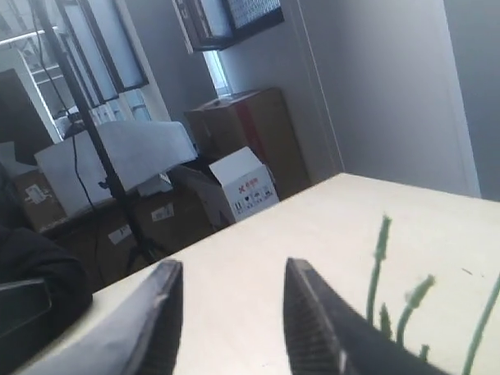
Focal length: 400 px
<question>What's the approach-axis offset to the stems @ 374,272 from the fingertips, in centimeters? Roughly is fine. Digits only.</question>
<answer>34</answer>
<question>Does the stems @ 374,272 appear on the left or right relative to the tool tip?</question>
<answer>right</answer>
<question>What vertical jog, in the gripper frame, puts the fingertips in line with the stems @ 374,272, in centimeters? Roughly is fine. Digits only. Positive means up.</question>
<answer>-22</answer>
